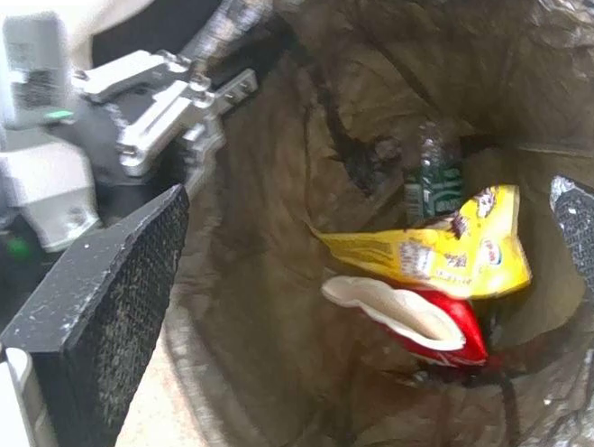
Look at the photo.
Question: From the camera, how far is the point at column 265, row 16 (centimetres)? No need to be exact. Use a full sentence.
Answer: Along the camera's viewing axis, the point at column 265, row 16 is 25 centimetres out.

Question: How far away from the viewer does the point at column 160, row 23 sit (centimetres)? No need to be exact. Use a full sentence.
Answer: The point at column 160, row 23 appears at a camera distance of 65 centimetres.

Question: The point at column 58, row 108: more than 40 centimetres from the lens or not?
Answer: no

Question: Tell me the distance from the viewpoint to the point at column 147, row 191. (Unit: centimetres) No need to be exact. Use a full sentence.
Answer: The point at column 147, row 191 has a depth from the camera of 22 centimetres.

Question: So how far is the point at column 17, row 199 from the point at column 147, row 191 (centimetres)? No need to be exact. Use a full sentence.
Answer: A string stretched from the point at column 17, row 199 to the point at column 147, row 191 would measure 5 centimetres.

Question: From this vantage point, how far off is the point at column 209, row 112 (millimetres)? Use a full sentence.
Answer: Looking through the camera, the point at column 209, row 112 is about 246 millimetres away.

